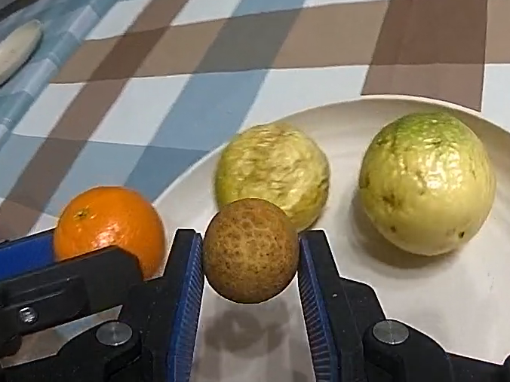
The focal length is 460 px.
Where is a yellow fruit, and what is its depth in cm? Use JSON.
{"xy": [274, 164], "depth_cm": 17.3}
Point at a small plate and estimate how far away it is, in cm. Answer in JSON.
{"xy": [19, 42], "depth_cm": 86.4}
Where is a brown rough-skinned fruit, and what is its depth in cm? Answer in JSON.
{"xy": [250, 249], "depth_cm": 10.2}
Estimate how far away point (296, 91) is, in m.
0.267
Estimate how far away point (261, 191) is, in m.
0.170
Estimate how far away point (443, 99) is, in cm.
21.5
